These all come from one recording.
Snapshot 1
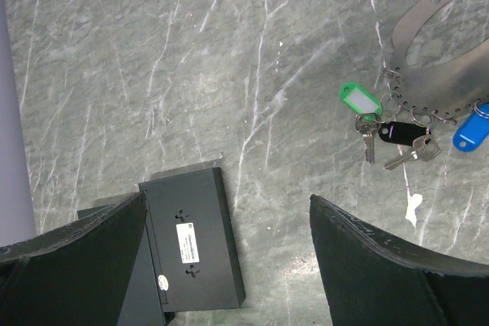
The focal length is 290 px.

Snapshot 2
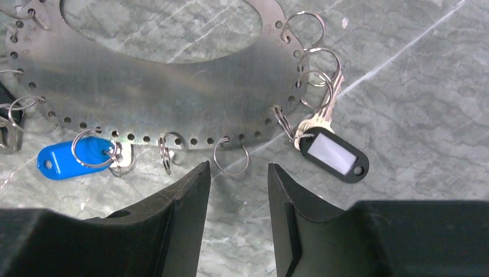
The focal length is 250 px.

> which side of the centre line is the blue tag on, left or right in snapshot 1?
right
